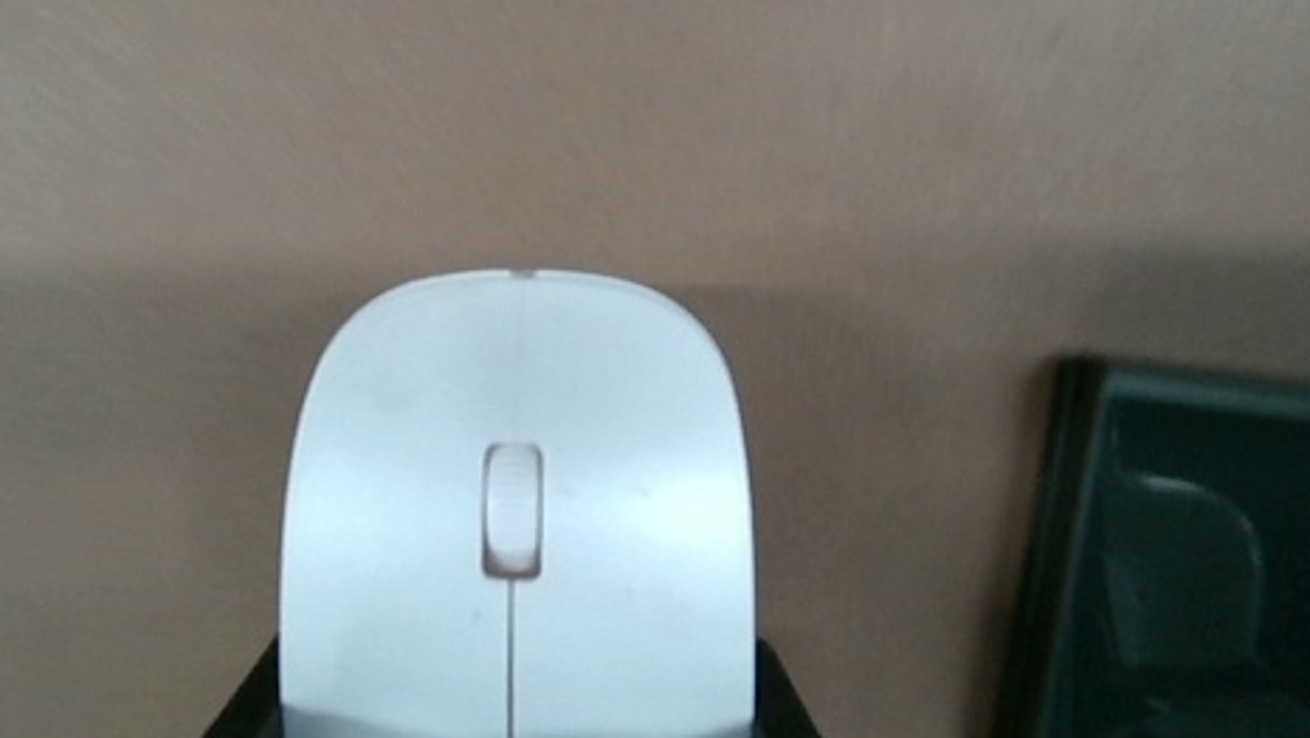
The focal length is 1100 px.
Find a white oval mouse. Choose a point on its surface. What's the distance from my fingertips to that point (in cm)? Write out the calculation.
Where the fingertips would meet: pixel (526, 737), depth ≈ 16.4 cm
White oval mouse: pixel (519, 573), depth ≈ 13.7 cm
Forward = object depth - fingertip depth = 13.7 - 16.4 = -2.7 cm
Right of the fingertips ≈ 0.1 cm
Down from the fingertips ≈ -3.1 cm
Distance = √(forward² + right² + down²) = √((-2.7)² + 0.1² + (-3.1)²) = 4.1 cm
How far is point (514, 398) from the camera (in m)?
0.140
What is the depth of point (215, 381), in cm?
17.2
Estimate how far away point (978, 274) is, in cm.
16.7
